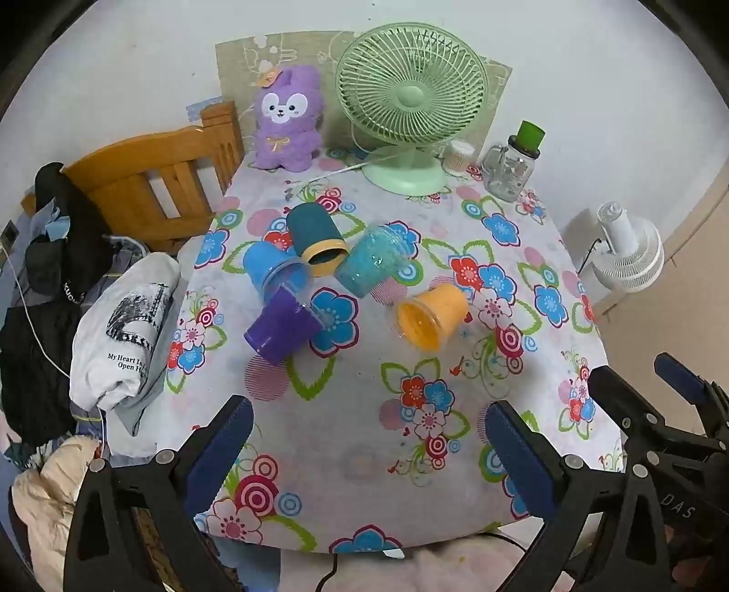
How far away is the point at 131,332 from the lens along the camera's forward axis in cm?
38.8

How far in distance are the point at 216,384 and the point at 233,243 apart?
0.23 meters

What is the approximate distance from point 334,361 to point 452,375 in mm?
150

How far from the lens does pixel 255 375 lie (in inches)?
12.48

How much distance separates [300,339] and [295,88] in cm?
45.9

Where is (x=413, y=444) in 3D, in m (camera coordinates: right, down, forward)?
(0.053, 0.148, 0.298)

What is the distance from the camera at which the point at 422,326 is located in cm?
34.0

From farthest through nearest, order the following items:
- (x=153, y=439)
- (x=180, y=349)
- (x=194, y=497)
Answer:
(x=153, y=439)
(x=180, y=349)
(x=194, y=497)

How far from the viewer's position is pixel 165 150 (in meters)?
0.44

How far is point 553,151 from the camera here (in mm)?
524

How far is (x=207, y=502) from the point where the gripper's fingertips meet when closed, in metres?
0.09

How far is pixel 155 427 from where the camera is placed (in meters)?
0.37

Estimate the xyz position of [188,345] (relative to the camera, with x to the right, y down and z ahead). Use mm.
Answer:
(-241, 38, 322)

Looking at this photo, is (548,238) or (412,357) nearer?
(412,357)

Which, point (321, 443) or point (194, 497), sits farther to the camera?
point (321, 443)

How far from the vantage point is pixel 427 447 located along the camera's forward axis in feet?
0.98

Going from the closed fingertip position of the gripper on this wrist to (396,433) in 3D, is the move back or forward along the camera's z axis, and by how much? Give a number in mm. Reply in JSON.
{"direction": "forward", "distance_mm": 172}

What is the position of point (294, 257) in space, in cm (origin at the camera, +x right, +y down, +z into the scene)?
(-8.6, -7.1, 31.6)

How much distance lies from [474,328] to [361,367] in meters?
0.17

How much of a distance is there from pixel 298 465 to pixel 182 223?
0.76 metres

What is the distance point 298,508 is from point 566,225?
3.514ft

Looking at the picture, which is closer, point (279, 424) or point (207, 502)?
point (207, 502)

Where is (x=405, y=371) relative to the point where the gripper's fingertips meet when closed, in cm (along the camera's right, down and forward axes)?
(4.7, 3.2, 20.8)

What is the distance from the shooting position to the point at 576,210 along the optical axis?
2.275ft

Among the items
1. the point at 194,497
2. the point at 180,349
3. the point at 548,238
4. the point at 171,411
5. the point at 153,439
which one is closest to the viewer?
the point at 194,497

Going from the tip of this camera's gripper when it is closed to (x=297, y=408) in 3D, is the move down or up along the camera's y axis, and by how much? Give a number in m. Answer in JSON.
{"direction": "down", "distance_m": 0.071}

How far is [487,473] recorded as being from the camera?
0.932ft
